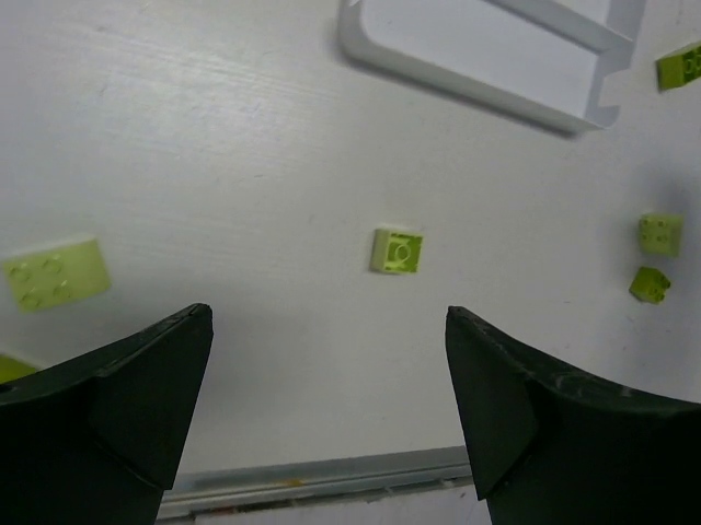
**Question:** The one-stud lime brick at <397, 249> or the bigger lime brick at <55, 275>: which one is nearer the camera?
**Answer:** the bigger lime brick

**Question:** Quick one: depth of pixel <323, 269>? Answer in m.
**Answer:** 0.334 m

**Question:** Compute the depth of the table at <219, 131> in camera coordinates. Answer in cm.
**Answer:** 28.5 cm

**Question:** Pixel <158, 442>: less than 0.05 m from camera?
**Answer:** no

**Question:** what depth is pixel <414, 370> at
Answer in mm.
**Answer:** 387 mm

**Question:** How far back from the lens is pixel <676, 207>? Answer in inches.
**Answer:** 19.6 in

